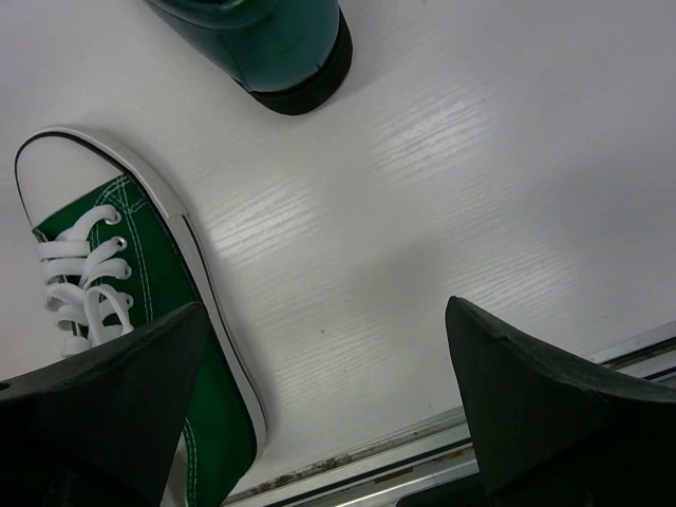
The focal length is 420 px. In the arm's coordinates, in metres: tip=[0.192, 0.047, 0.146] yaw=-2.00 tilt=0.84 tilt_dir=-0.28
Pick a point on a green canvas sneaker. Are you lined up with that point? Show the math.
Green canvas sneaker: pixel (120, 256)
Spot straight below the gripper: (365, 276)
Gap right in the image ≈ -0.141 m
Gap up in the image ≈ 0.017 m
Image right, in the arm's axes = (cos(yaw), sin(yaw)) = (cos(-2.00), sin(-2.00)) = (-0.416, -0.909)
Image up, in the arm's axes = (-sin(yaw), cos(yaw)) = (0.909, -0.416)
Move = gap right * image right + gap up * image up = -0.141 * (-0.416, -0.909) + 0.017 * (0.909, -0.416) = (0.074, 0.121) m
Target = tip + move = (0.192, 0.047) + (0.074, 0.121) = (0.266, 0.168) m
Distance to move = sqrt(0.074^2 + 0.121^2) = 0.142 m
Lined up (within 0.02 m)? 0.142 >= 0.02, so no
